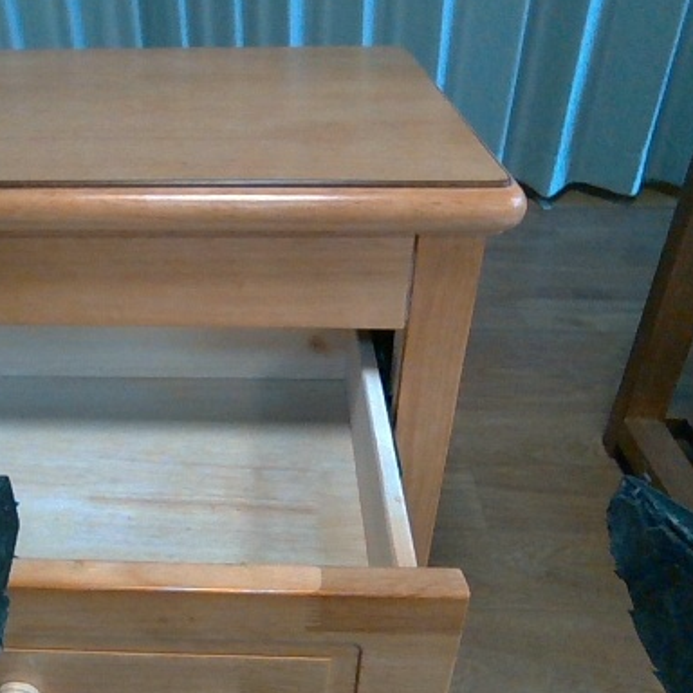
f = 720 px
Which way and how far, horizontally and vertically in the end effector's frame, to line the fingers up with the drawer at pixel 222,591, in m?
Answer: It's 0.015 m to the left and 0.152 m down.
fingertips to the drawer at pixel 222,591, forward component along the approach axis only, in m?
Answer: 0.112 m along the approach axis.
